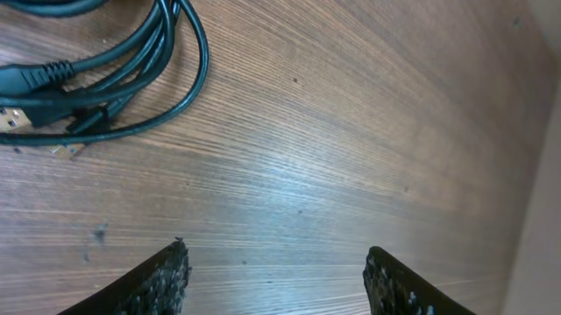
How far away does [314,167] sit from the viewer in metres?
0.256

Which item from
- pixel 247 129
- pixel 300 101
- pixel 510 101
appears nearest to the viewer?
pixel 247 129

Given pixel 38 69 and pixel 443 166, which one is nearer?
pixel 38 69

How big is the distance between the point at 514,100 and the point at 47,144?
0.687m

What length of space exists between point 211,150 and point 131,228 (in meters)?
0.069

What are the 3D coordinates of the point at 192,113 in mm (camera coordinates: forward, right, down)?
(186, -58, -29)

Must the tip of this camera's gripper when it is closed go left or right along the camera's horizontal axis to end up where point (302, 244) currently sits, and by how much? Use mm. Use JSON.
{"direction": "right", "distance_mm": 21}

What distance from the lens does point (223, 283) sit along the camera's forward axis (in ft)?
0.715

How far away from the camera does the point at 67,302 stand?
16.0 centimetres

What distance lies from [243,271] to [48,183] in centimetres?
14.4

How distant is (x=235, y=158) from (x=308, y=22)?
126 millimetres

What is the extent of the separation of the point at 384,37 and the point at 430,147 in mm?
166

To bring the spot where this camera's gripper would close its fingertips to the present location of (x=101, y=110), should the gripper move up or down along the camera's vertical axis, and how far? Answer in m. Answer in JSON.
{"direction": "up", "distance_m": 0.059}

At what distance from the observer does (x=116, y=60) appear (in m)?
0.156

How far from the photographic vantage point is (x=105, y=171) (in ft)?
0.530

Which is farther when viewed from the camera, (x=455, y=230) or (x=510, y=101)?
(x=510, y=101)

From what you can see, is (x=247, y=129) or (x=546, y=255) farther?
(x=546, y=255)

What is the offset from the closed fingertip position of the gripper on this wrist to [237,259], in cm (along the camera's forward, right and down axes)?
(12.6, -3.3, 4.5)

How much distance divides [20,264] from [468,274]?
2.053 ft

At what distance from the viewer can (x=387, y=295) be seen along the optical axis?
3.11 inches

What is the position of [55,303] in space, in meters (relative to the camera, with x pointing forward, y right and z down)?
(0.156, -0.125, 0.081)

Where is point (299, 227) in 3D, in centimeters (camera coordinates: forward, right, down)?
(25.5, 1.6, 6.2)

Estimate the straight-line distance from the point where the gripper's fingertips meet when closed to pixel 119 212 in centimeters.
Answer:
12.0

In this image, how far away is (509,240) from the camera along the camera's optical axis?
2.066 feet

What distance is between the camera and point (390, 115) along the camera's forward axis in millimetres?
312

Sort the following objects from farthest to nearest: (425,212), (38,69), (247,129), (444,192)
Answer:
1. (444,192)
2. (425,212)
3. (247,129)
4. (38,69)

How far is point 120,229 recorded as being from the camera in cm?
17.0
